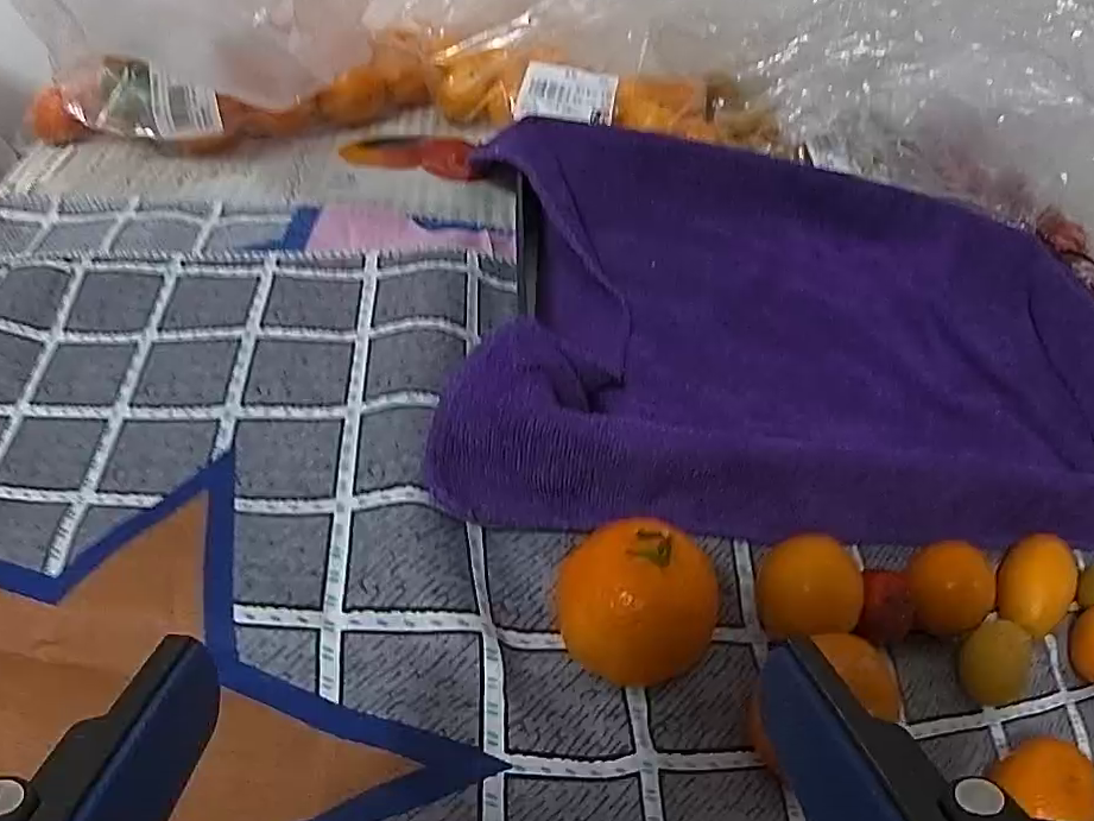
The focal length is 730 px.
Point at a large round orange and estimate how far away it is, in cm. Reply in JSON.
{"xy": [637, 593], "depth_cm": 17.1}
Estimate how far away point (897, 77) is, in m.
0.33
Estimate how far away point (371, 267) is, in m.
0.29
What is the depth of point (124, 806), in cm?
7.2
